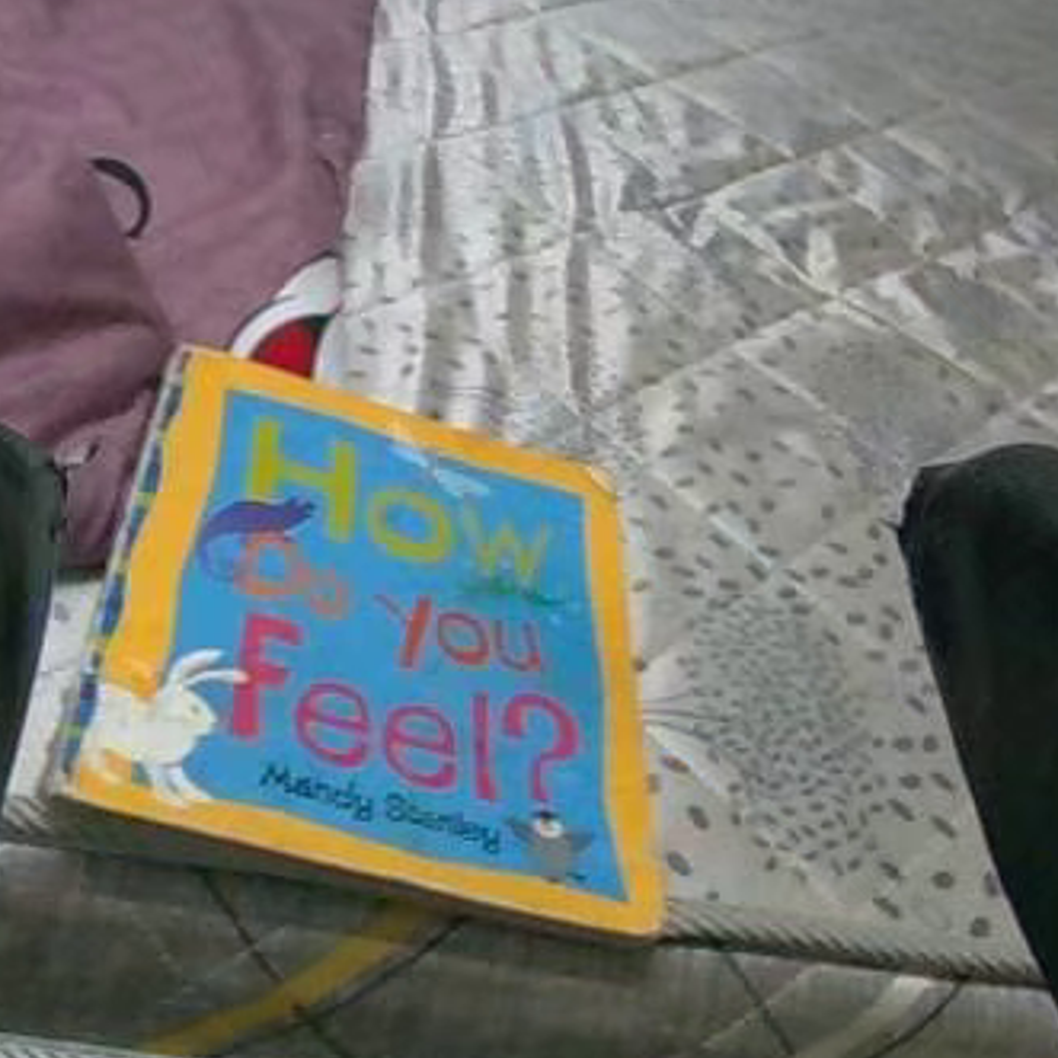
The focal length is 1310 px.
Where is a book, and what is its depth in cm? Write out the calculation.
Pixel: (362, 666)
Endpoints: (111, 570), (641, 727)
Apparent size = √((641 - 111)² + (727 - 570)²) = 553 px
Actual size ≈ 16.5 cm
Depth = focal length × actual size / apparent size = 1310 × 16.5 / 553 = 39.1 cm
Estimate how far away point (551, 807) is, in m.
0.363
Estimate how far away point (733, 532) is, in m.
0.485
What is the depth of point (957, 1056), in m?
0.366
